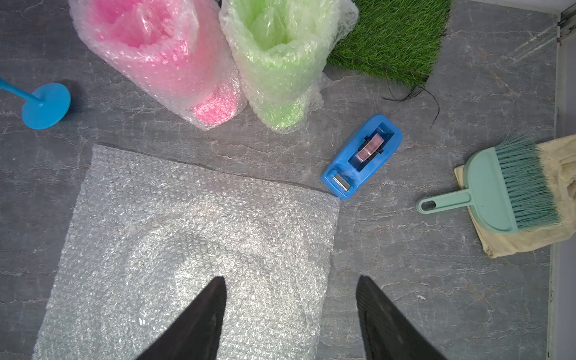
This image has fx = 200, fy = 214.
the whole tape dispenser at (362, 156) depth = 27.2cm.
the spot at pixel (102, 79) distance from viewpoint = 33.9cm.
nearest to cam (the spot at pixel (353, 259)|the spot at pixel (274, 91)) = The spot at pixel (274, 91).
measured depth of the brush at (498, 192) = 30.0cm.
